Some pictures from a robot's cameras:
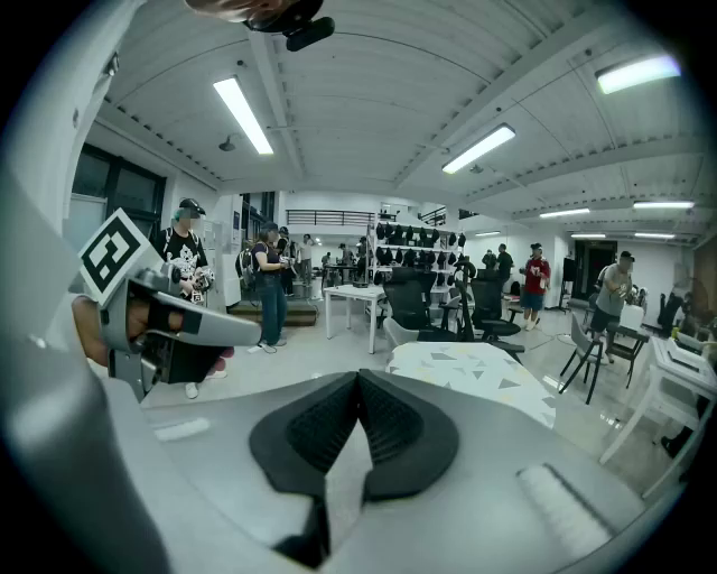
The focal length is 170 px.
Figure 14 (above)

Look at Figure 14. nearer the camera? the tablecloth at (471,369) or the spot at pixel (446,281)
tablecloth at (471,369)
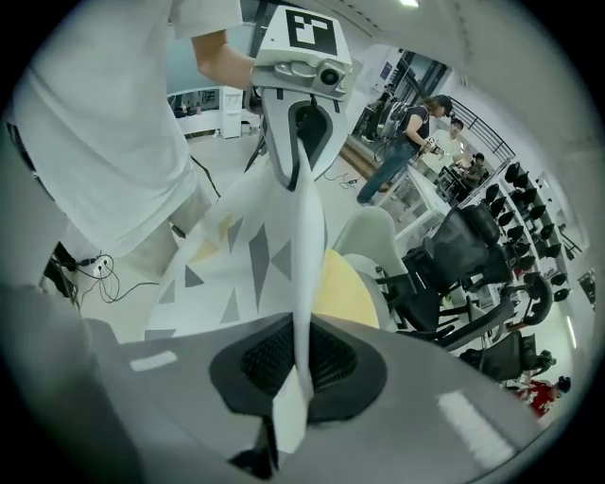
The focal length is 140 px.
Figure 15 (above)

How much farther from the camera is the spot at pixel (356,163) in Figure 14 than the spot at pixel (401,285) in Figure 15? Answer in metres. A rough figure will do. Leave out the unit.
1.9
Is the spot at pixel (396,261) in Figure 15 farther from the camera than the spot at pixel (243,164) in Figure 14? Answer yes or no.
No.
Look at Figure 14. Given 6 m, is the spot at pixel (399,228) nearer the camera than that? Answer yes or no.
Yes.
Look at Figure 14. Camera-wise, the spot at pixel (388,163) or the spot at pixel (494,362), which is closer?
spot at pixel (494,362)
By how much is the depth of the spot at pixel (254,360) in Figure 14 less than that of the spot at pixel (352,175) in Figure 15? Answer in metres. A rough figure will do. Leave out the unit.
0.6
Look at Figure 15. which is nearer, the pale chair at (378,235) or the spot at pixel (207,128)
pale chair at (378,235)
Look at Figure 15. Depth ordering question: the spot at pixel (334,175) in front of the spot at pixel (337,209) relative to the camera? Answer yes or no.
No.
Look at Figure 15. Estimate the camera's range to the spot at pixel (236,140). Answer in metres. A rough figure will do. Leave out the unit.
1.9
